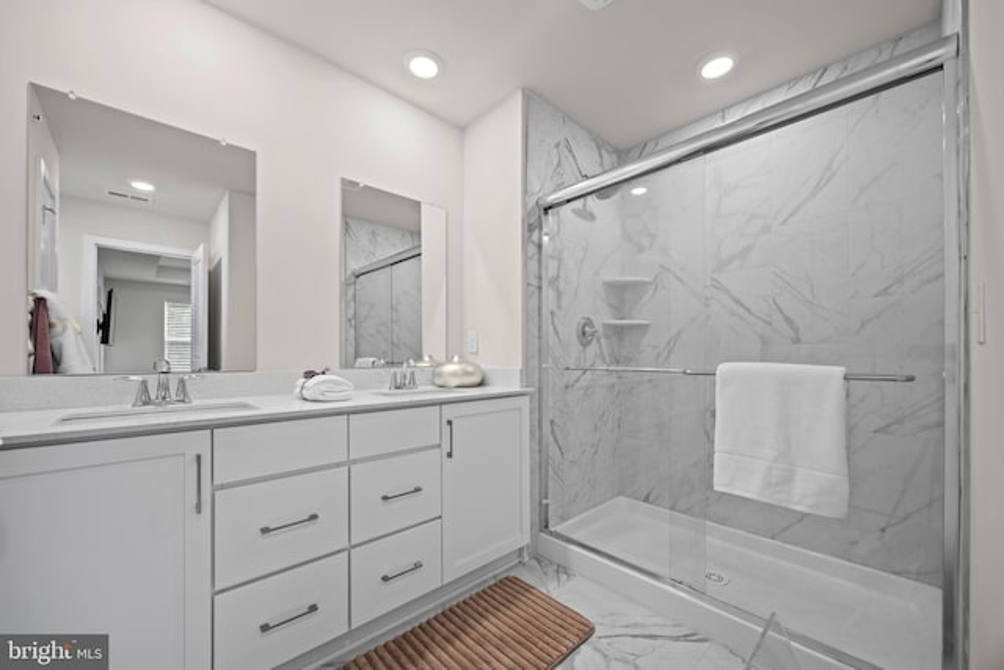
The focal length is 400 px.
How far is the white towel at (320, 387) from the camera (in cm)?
154.2
